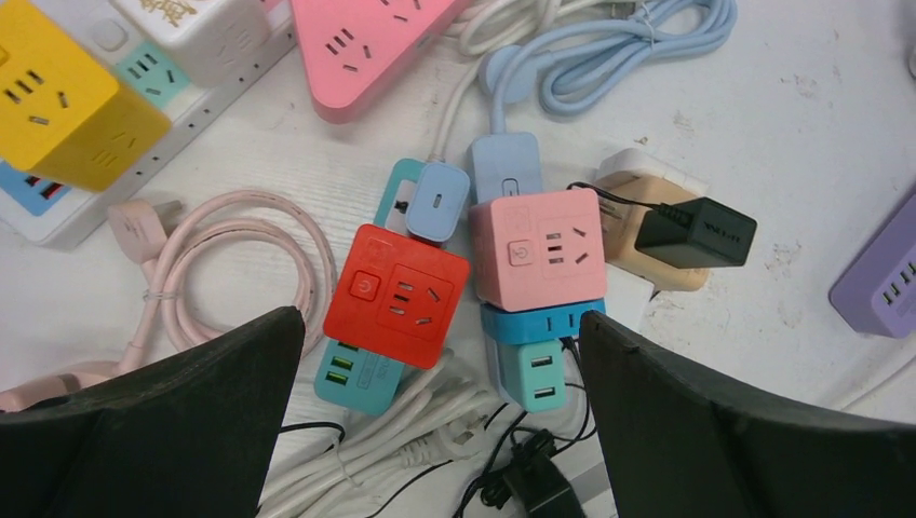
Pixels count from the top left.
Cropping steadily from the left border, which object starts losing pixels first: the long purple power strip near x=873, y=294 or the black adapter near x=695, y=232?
the black adapter

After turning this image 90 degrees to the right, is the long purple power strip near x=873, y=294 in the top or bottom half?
bottom

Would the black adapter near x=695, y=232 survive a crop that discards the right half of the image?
no

